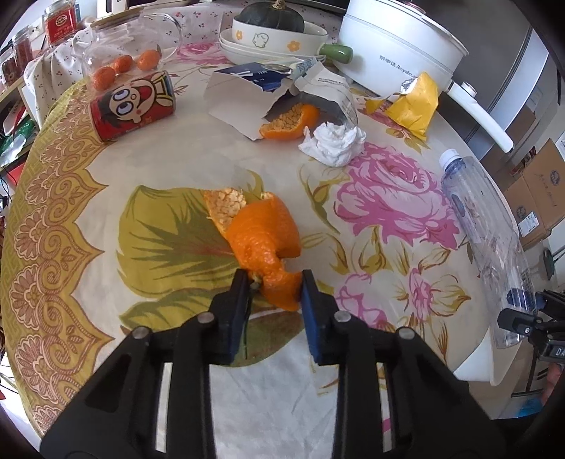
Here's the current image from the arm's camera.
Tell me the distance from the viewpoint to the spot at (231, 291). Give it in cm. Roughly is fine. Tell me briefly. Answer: Measured from the camera, the spot at (231, 291) is 10 centimetres away.
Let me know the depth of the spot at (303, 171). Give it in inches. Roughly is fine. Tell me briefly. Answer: Relative to the camera, the spot at (303, 171) sits at a depth of 7 inches.
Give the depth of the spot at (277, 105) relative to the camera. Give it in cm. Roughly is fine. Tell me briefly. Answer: The depth of the spot at (277, 105) is 18 centimetres.
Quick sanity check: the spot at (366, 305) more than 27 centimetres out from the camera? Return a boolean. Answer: false
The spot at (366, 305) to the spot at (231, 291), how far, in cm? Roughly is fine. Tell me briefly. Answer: distance from the spot at (366, 305) to the spot at (231, 291) is roughly 9 centimetres
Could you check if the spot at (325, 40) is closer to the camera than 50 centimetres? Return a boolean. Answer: true
